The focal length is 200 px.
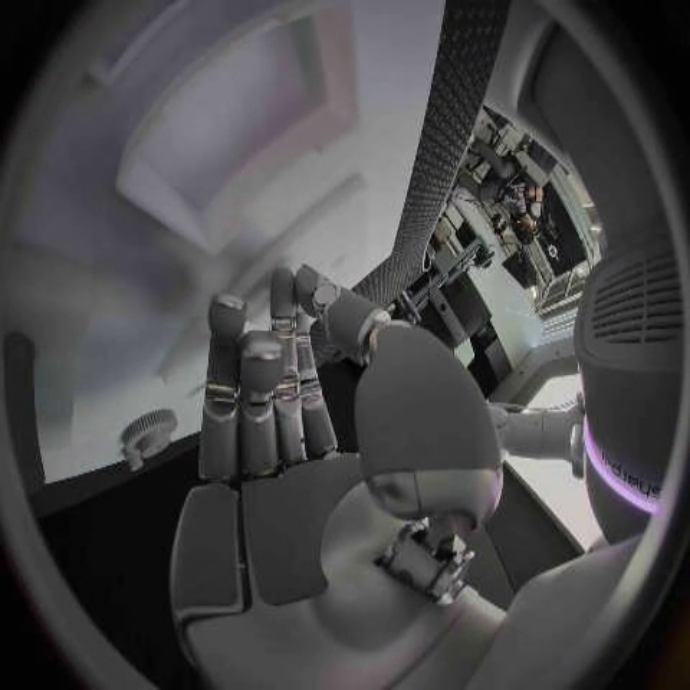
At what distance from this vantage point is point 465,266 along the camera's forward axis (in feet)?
3.93

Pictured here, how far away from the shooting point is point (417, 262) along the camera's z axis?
42.5cm

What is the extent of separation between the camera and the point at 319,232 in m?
0.12

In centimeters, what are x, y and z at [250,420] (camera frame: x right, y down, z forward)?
(-4.2, 2.9, 8.2)

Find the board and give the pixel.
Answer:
(245, 130)

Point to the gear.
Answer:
(148, 433)

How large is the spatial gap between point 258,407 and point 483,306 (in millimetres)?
1526

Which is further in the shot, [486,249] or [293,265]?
[486,249]

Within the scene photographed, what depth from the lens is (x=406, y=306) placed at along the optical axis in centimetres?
128.5

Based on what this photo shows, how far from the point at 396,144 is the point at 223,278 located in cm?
12.1

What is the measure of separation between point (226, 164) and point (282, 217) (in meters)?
0.04

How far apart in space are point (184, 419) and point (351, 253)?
252mm

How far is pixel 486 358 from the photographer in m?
3.08

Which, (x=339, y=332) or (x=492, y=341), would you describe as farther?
(x=492, y=341)

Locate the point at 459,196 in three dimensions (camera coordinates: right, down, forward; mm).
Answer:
(1761, -1731, 2194)

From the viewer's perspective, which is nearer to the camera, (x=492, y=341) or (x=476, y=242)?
(x=476, y=242)

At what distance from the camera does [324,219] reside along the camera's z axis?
0.11 metres

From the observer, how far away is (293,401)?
0.330 feet

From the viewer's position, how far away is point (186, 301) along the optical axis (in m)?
0.08
